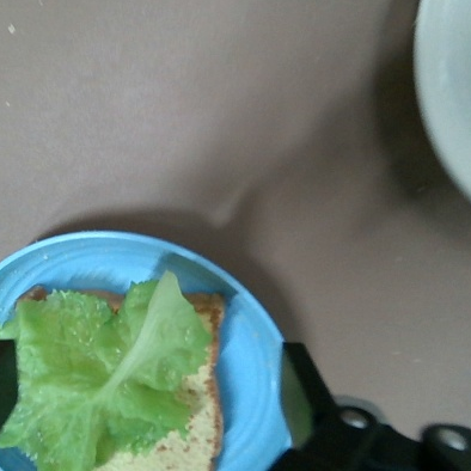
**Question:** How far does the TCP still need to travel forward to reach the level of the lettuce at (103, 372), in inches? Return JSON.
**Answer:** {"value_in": 2.5}

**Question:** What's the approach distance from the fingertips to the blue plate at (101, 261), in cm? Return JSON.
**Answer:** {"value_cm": 8.8}

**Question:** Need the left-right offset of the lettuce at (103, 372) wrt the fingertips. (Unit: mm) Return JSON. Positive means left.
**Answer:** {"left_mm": 29}

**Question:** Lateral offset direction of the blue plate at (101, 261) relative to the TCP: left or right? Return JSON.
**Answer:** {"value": "left"}

